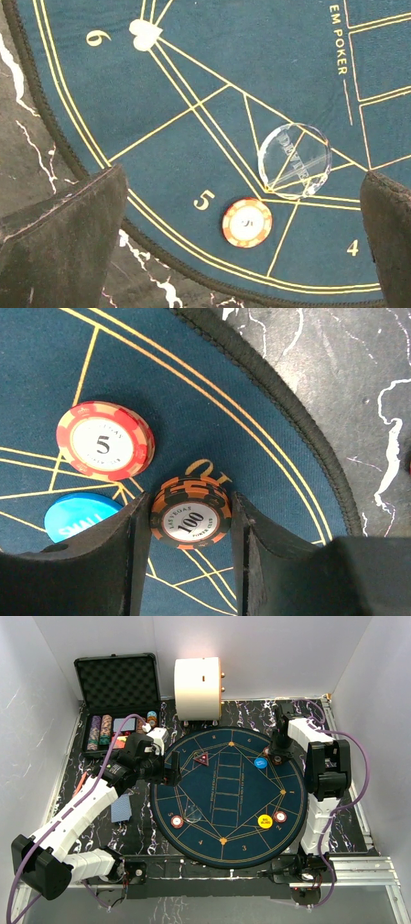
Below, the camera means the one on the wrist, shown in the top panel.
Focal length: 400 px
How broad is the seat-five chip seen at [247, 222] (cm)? 4.3 cm
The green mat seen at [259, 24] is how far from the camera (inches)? 12.2 in
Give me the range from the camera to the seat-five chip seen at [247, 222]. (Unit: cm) 31.9 cm
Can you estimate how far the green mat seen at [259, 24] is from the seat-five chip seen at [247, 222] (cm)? 15.7 cm
